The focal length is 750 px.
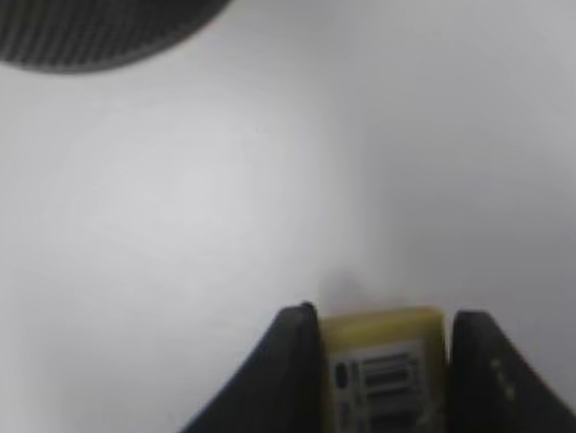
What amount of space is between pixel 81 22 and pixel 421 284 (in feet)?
0.24

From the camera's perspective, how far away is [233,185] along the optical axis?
0.14 m

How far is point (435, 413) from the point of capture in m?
0.11

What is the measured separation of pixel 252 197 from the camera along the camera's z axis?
0.467ft

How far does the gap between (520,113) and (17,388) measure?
10.6cm

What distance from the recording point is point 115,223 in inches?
5.71

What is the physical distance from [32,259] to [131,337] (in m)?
0.02

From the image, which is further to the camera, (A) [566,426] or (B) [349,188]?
(B) [349,188]

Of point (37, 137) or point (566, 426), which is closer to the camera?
point (566, 426)

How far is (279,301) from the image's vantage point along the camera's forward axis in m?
0.14

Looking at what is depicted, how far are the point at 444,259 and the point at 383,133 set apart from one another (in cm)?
2.6

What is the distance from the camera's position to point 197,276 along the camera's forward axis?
0.14 metres

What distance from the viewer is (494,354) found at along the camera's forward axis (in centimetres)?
9.9

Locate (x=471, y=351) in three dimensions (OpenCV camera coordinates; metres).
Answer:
(0.025, 0.018, 0.101)

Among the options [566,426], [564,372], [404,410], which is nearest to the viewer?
[566,426]

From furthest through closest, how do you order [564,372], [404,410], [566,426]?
[564,372]
[404,410]
[566,426]

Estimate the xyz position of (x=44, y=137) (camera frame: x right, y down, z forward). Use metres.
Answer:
(-0.045, -0.015, 0.147)

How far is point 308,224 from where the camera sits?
141 mm

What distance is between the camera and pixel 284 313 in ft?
0.39

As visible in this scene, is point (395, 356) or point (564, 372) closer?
point (395, 356)

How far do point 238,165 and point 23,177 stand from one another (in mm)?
40

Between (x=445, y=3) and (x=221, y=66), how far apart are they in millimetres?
45

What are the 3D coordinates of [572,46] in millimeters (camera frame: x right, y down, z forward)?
(54, -32, 137)
